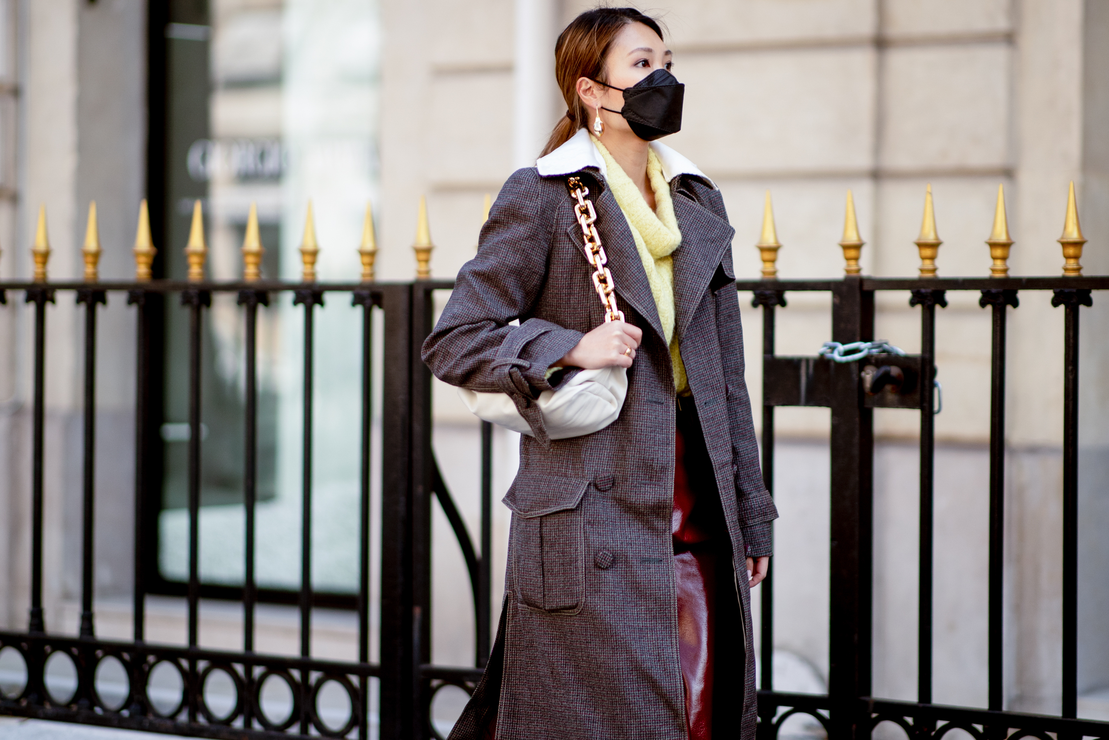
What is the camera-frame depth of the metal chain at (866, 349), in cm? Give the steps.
Opposite edges: (819, 353), (904, 351)
Real span across the view ≈ 24.1 cm
Apparent span = √((904 - 819)² + (353 - 351)²) = 85 px
Focal length ≈ 2180 px
Distance = focal length × real span / apparent span = 2180 × 24.1 / 85 = 618.1 cm
